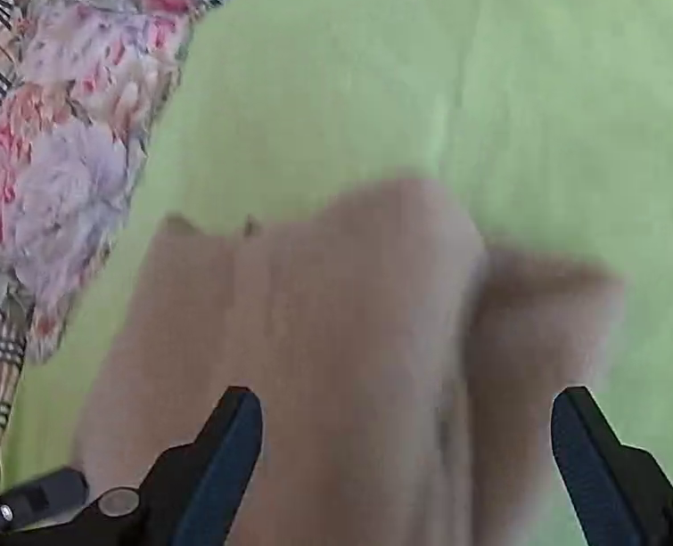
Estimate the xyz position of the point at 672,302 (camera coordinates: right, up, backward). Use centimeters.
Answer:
(10.5, -1.0, -14.9)

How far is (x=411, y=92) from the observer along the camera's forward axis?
270mm

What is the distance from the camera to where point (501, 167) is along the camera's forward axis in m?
0.216

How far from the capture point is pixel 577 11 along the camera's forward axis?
20.4 cm

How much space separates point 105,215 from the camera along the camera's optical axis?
1.876ft

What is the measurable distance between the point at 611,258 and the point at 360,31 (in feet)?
0.733

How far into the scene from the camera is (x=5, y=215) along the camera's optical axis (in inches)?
21.56

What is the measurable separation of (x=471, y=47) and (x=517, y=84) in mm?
39

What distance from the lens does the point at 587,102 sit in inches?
7.63

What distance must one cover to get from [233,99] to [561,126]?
0.960ft

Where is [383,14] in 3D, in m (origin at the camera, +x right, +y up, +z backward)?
(0.026, 0.156, -0.305)

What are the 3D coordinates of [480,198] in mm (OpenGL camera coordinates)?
(59, 31, -218)

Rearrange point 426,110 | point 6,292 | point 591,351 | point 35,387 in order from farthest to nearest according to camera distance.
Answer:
point 6,292, point 35,387, point 426,110, point 591,351

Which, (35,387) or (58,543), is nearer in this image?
(58,543)

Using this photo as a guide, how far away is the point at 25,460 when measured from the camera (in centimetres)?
45.8

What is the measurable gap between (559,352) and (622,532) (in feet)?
0.278

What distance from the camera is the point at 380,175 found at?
26.9 centimetres

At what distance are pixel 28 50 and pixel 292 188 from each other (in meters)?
0.490

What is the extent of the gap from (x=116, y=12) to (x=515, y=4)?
516 mm

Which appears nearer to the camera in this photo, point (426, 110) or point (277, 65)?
point (426, 110)

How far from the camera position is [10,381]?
1.846 ft

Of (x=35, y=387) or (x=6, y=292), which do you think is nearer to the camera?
(x=35, y=387)

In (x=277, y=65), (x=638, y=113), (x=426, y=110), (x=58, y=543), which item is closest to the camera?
(x=58, y=543)
